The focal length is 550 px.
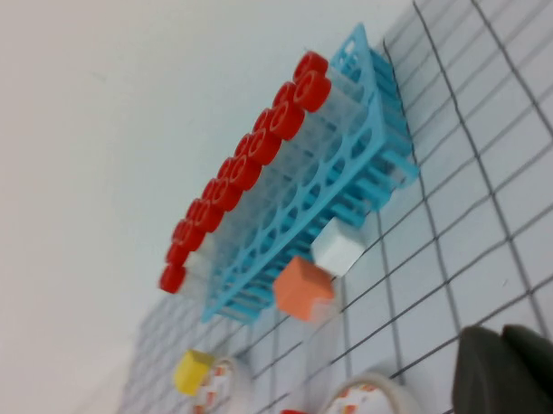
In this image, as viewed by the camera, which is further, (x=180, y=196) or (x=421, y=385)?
(x=180, y=196)

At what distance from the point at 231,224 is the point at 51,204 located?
0.338m

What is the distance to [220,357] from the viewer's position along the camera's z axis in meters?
0.517

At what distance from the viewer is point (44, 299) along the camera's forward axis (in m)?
0.828

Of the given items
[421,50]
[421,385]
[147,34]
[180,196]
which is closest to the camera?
[421,385]

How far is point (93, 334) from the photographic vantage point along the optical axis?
0.882 metres

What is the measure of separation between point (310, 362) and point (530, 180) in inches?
8.12

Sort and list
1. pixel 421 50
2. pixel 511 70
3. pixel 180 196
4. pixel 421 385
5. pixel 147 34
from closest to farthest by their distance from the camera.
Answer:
pixel 421 385, pixel 511 70, pixel 421 50, pixel 147 34, pixel 180 196

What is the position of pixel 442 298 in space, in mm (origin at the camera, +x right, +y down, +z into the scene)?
(101, 56, 335)

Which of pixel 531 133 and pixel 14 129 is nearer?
pixel 531 133

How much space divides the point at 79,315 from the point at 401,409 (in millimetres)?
663

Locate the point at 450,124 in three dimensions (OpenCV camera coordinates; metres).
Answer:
(0.128, -0.061, 0.408)

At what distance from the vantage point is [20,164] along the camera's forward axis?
67.3 centimetres

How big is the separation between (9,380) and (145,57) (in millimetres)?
683

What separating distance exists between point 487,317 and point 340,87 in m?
0.208

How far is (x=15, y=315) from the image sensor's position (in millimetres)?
852

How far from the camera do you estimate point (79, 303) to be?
0.835 m

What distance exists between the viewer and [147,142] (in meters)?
0.656

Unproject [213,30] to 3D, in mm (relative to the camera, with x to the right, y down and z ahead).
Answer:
(-66, -183, 572)

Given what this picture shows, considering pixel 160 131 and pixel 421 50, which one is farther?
pixel 160 131

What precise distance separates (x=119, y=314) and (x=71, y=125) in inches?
13.24

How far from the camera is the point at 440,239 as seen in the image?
360mm

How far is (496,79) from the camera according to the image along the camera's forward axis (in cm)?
38.5
